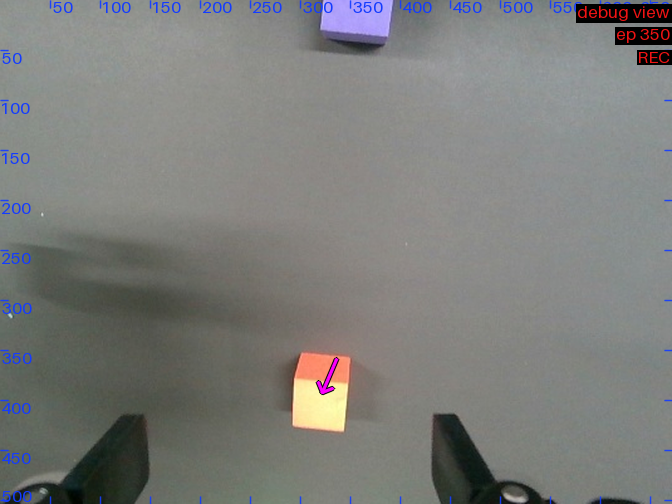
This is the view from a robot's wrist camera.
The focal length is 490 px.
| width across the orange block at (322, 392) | 6.1 cm |
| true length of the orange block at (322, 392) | 8.7 cm |
